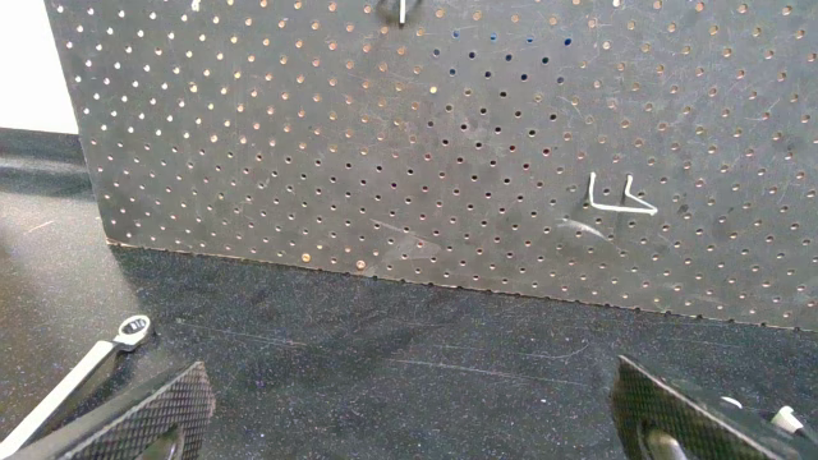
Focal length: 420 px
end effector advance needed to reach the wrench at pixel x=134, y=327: 167mm
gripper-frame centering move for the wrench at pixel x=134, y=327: 217mm left, 135mm down
